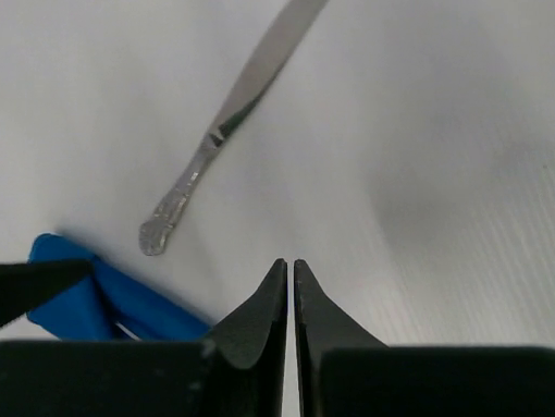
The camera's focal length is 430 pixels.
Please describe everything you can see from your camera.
A silver table knife with an ornate handle lies diagonally on a pale surface, with the tip of its blade out of frame at the top. At the lower left is a bright blue object, partly hidden behind a dark part of my gripper. My dark gripper fingers come up from the bottom edge and nearly meet in the middle.
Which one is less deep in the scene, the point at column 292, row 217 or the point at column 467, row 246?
point at column 467, row 246
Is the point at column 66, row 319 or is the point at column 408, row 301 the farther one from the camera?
point at column 66, row 319
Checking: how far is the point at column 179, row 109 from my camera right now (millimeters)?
276
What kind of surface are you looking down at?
A plain whitish surface
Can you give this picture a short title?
Silver Knife and Blue Item Below Gripper
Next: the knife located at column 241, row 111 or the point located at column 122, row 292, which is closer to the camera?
knife
